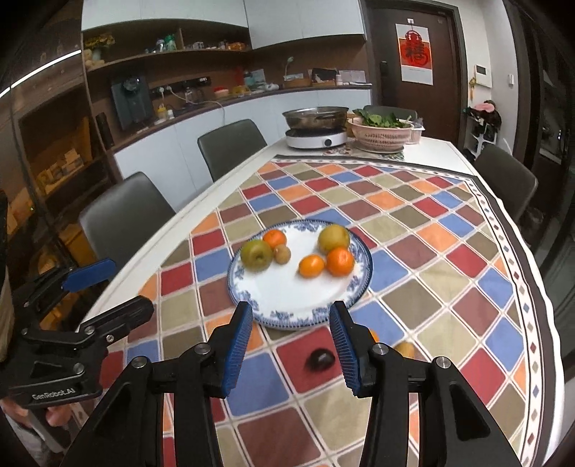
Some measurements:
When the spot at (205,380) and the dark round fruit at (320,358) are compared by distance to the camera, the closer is the spot at (205,380).
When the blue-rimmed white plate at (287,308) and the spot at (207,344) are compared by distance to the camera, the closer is the spot at (207,344).
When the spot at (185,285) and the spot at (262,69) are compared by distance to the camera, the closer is the spot at (185,285).
